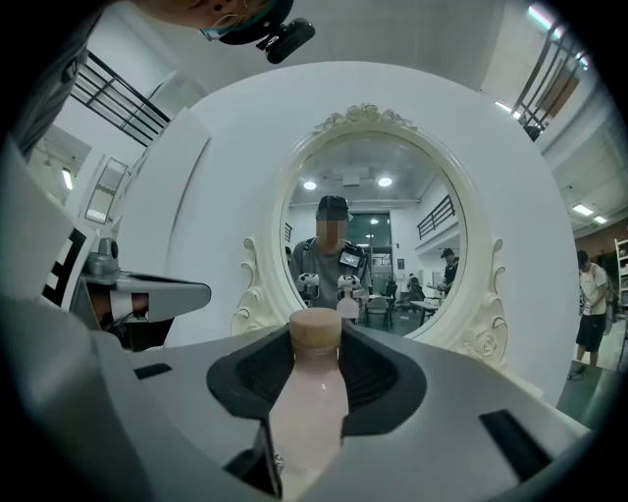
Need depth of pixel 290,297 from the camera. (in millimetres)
The camera is 309 mm from pixel 290,297.

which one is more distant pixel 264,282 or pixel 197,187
The farther one is pixel 197,187.

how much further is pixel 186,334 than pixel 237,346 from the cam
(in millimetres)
Estimated 311 mm.

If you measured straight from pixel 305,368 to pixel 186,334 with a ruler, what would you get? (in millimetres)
approx 563 mm

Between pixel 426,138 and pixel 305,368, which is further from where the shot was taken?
Pixel 426,138 is further away.

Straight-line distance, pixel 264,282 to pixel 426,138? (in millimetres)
Somewhere around 518 mm.

